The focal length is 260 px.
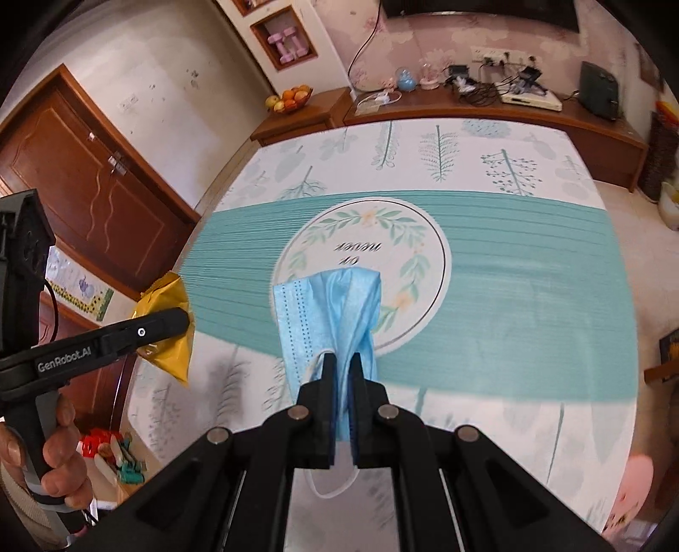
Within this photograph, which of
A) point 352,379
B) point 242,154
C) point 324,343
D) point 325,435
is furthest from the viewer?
point 242,154

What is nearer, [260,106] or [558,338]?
[558,338]

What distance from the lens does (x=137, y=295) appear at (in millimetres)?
1510

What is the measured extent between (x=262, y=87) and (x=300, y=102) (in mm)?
2059

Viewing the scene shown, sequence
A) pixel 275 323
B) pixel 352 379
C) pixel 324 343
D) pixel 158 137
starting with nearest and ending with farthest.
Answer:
pixel 352 379, pixel 324 343, pixel 275 323, pixel 158 137

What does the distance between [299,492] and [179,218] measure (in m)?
2.379

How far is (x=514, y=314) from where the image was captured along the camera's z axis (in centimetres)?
19.2

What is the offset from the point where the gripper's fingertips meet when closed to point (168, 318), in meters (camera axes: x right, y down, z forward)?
(-0.110, -0.020, 0.008)

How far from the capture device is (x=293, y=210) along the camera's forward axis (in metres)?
0.362

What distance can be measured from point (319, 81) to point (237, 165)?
1424 millimetres

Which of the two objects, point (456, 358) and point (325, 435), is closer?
point (325, 435)

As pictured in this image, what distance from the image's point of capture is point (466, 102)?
0.883 metres

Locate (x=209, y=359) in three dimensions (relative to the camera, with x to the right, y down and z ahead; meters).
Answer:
(-0.168, 0.087, 0.292)

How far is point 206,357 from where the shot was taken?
0.968 feet

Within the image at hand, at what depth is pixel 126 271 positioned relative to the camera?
151.0cm

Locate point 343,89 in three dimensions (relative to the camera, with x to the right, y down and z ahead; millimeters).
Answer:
(15, -1116, 1112)

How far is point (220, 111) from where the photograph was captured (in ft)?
6.313

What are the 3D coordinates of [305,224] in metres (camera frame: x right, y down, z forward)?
(-0.047, -0.090, 0.338)

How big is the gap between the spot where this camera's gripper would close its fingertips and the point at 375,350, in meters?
0.102

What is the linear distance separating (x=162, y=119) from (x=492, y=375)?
2.525m

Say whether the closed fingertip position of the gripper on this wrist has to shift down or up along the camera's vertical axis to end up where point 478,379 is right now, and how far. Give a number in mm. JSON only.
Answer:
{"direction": "down", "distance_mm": 35}

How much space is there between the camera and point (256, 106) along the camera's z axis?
2320mm

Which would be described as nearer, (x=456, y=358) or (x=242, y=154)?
(x=456, y=358)

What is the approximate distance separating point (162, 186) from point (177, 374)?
7.026 feet

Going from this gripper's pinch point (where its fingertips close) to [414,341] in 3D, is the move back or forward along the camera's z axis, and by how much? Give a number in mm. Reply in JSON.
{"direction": "forward", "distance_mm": 88}

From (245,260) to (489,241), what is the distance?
31.3 centimetres

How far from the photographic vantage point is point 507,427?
0.499 feet
